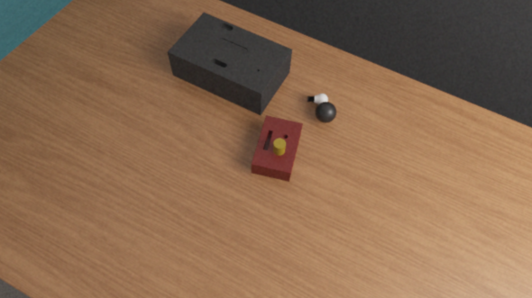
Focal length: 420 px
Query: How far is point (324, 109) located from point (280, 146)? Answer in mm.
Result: 131
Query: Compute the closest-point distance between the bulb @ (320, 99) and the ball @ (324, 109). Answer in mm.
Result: 6
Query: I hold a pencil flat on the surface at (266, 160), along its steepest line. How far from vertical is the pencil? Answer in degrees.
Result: 90
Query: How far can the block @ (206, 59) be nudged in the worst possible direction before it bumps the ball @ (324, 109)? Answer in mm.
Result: 94
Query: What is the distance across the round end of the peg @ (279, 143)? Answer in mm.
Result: 22
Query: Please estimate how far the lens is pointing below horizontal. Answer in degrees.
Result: 59
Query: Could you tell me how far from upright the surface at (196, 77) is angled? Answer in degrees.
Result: 0
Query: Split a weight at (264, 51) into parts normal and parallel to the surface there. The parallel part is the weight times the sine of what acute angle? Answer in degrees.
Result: 0
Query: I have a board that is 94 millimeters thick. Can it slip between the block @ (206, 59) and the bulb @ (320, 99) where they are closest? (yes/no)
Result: No
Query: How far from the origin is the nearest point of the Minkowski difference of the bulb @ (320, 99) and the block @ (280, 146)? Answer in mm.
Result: 71
